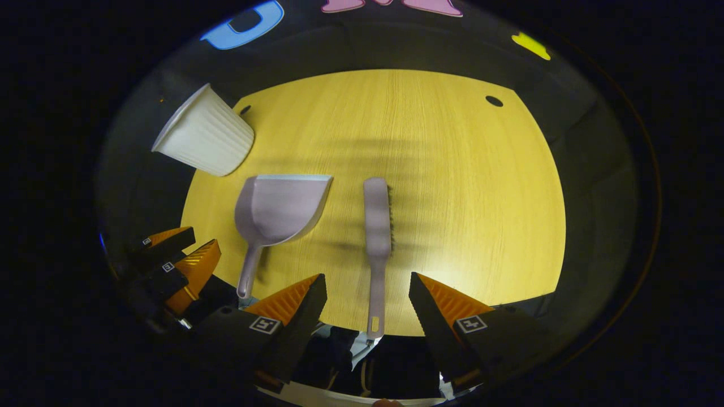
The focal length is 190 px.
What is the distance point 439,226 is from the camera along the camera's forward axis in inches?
10.25

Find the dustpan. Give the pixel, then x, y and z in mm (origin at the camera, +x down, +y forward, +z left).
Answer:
(280, 206), at (-3, 309, 152)

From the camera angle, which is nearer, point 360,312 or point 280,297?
point 280,297

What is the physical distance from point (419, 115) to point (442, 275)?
0.33 m

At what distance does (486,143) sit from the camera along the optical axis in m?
0.27

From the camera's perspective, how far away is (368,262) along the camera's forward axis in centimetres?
26.6

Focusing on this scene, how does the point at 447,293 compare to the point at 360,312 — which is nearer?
the point at 447,293

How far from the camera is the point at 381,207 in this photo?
0.25 meters

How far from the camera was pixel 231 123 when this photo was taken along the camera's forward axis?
0.28 meters

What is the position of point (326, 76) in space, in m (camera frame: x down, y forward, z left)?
(-0.436, 0.387, 0.106)

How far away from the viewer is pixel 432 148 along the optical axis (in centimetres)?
28.7

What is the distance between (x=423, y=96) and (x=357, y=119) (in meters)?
0.16

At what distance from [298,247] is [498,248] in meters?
0.34

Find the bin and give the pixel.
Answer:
(201, 136)

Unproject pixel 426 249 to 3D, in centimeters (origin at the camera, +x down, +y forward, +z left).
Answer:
(7.0, 25.6, -9.6)

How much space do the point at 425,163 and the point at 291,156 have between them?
0.847ft

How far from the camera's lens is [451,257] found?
24.6 centimetres

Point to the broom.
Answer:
(377, 217)

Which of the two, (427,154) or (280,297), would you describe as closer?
(280,297)

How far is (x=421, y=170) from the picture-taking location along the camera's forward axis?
0.28m
